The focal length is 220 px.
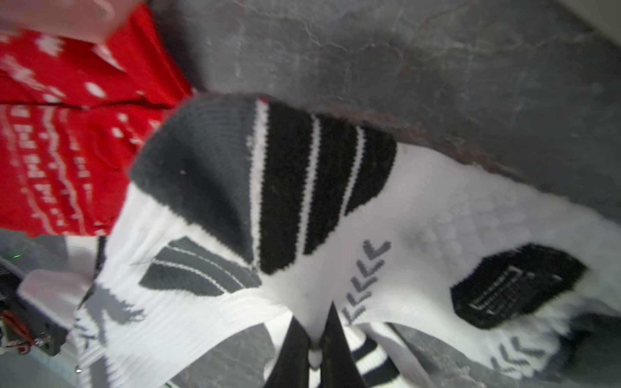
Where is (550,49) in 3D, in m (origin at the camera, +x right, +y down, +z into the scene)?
(0.090, -0.049, 0.082)

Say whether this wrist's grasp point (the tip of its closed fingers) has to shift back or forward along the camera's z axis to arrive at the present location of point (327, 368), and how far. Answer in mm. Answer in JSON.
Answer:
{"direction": "back", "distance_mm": 32}

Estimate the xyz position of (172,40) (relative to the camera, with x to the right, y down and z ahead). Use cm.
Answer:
(-7.3, -7.3, 11.4)

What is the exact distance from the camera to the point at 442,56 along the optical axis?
3.54 inches

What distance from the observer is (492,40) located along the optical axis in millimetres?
85

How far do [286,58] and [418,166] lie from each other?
78 millimetres

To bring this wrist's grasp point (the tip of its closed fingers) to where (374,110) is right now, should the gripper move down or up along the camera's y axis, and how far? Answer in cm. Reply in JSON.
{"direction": "up", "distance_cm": 8.5}

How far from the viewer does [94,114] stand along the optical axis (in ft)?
0.392

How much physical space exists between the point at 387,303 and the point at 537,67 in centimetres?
11.1

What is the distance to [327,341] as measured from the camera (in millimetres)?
71

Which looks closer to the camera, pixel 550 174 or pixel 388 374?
pixel 550 174

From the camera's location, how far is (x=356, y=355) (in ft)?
0.438

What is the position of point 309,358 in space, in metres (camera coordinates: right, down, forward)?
(-0.001, 0.051, 0.070)

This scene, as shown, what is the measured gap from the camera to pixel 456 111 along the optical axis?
0.309 feet

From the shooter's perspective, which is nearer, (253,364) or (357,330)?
(357,330)

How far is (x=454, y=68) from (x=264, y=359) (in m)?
0.211

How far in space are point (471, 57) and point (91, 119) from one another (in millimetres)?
191

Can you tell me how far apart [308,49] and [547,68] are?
0.312 ft

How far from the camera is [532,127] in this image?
8.9 cm

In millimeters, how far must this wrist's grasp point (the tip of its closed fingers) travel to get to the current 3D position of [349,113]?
87

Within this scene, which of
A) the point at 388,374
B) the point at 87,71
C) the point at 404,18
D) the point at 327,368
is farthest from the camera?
the point at 388,374

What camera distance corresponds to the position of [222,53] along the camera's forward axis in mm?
111

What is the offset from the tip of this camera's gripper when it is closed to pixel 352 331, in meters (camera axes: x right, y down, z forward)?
(0.023, 0.027, 0.032)

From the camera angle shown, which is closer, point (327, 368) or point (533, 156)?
point (327, 368)

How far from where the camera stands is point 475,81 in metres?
0.090

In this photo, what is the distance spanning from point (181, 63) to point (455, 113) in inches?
5.45

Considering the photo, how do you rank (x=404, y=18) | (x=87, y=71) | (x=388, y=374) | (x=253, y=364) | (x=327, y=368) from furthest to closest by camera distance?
1. (x=253, y=364)
2. (x=388, y=374)
3. (x=87, y=71)
4. (x=404, y=18)
5. (x=327, y=368)
